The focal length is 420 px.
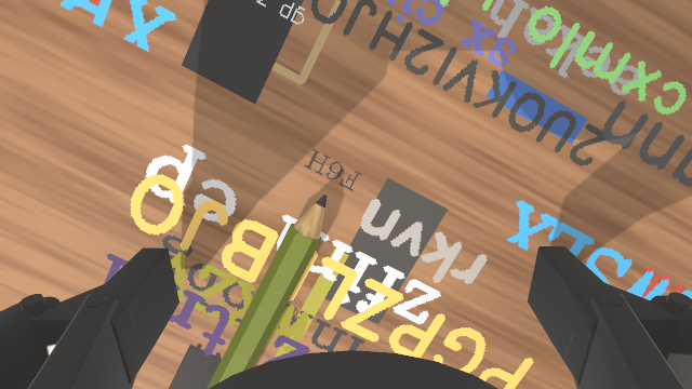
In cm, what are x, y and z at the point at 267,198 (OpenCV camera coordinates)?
(-2.5, 0.1, 13.3)

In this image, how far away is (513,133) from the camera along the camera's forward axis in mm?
127

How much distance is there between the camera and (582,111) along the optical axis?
12.5cm

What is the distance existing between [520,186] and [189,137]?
0.103m

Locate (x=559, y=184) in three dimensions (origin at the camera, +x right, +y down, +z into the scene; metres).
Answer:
(0.066, -0.003, 0.130)

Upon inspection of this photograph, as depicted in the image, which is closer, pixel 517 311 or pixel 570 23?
pixel 570 23

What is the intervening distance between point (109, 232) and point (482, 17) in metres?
0.132

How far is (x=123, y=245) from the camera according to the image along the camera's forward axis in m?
0.138

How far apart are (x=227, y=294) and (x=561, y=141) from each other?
117mm

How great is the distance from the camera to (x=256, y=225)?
0.443 feet

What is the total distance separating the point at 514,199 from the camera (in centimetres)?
13.2

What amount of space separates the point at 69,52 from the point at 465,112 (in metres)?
0.118

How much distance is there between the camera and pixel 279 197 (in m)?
0.133

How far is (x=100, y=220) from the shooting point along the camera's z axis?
0.136 m

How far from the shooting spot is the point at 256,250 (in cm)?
13.7

